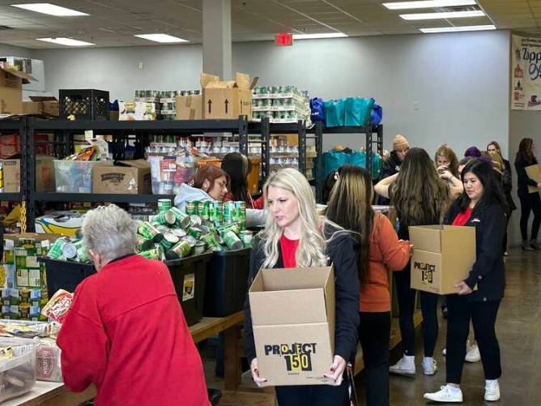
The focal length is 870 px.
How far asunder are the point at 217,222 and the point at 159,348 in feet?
6.87

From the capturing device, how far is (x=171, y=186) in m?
6.57

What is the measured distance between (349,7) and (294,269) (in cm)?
987

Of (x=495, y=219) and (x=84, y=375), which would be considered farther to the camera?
(x=495, y=219)

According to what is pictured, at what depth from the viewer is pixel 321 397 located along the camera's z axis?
328 cm

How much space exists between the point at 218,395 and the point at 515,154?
39.4 feet

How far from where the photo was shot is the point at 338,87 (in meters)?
15.8

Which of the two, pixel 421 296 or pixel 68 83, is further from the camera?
pixel 68 83

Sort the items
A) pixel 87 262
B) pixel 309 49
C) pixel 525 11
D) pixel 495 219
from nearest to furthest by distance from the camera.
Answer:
1. pixel 87 262
2. pixel 495 219
3. pixel 525 11
4. pixel 309 49

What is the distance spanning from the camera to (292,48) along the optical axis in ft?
52.8

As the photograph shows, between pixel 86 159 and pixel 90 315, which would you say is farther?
pixel 86 159

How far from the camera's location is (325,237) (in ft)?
11.5

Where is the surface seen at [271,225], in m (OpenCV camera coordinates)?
(0.00, 0.09, 3.42)

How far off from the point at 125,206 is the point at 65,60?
11.4m

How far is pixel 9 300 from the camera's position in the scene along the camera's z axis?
4.85 metres

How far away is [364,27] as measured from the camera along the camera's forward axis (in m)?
14.6

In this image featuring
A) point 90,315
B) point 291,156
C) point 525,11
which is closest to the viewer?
point 90,315

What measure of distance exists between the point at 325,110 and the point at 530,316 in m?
3.04

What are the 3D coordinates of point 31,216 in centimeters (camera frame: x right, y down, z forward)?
(-189, 11, 686)

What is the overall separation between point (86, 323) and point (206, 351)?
4279 millimetres

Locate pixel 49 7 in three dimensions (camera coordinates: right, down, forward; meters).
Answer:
(-3.21, -2.84, 12.58)

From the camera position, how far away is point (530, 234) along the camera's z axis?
570 inches

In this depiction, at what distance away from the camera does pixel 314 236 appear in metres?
3.37
